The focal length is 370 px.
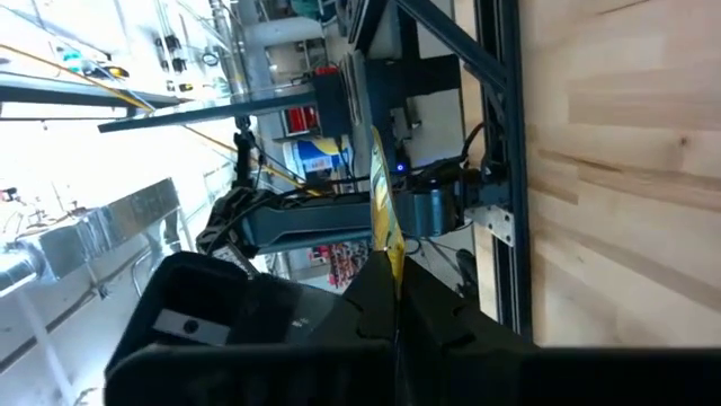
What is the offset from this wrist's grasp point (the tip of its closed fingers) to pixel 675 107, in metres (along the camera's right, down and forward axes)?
(0.215, -0.090, 0.151)

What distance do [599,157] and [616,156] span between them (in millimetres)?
21

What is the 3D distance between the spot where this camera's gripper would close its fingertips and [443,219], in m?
0.356

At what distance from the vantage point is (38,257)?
2271mm

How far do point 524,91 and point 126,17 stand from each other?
4.226 meters

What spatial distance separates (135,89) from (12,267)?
201.1 centimetres

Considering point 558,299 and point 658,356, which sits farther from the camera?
point 558,299

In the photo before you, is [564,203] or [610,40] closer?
[610,40]

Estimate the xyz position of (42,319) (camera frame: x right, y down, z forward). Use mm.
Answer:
(-2228, 784, 2500)

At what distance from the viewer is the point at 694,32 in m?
0.238

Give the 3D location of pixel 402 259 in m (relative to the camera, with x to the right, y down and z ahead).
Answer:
(0.010, 0.014, 0.095)

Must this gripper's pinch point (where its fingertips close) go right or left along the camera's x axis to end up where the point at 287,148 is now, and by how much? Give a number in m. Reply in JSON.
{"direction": "left", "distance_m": 0.253}

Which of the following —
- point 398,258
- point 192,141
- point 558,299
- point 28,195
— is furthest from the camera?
point 192,141

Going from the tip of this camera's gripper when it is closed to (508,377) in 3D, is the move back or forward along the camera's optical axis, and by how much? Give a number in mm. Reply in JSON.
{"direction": "back", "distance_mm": 67}

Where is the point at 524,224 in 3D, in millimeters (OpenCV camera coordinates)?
(216, 25, 490)

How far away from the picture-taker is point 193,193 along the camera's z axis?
4368 mm

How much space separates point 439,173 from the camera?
18.58 inches

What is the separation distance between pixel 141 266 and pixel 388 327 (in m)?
4.177

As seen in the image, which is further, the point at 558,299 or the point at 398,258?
the point at 558,299

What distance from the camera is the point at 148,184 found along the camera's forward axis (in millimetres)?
3568

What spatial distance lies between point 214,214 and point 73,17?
348.1 cm

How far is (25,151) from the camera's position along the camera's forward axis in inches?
91.76

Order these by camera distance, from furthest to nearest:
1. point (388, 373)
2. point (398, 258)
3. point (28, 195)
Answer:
point (28, 195), point (398, 258), point (388, 373)

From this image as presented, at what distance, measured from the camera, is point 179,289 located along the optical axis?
0.173 metres

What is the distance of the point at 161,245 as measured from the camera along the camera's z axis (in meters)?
3.810

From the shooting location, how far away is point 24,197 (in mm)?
2314

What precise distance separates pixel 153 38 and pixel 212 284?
467.9 centimetres
